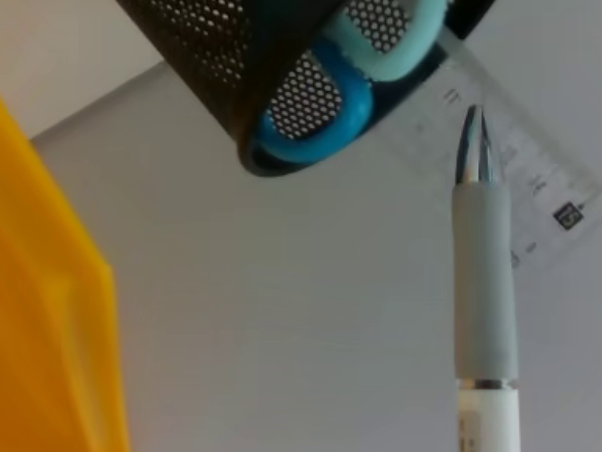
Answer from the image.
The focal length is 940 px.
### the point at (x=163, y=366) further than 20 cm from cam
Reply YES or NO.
YES

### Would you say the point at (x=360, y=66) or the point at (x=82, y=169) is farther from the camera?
point at (x=82, y=169)

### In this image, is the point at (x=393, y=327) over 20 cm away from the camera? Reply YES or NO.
YES

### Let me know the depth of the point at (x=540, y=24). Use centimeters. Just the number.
40.3

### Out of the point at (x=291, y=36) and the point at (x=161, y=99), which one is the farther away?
point at (x=161, y=99)

